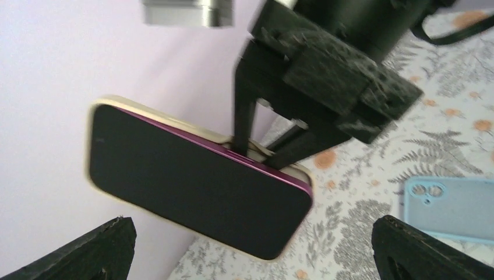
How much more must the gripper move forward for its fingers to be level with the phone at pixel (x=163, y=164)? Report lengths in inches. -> 2.5
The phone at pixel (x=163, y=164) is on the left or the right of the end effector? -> left
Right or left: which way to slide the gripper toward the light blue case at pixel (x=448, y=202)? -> right
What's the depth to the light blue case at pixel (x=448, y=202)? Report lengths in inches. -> 12.4
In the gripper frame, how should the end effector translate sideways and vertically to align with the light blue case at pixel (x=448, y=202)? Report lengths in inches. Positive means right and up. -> [9.8, -5.2]
